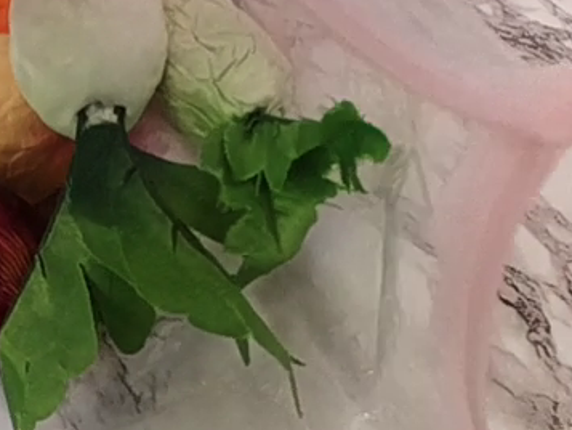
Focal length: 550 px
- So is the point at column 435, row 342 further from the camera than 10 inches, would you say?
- nope
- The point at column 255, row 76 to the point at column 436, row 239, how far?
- 3.0 inches
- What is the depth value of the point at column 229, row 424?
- 6.1 inches
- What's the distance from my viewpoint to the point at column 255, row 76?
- 6.6 inches
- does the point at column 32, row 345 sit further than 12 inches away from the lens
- nope
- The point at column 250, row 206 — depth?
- 5.9 inches
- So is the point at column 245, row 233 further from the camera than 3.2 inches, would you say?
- yep
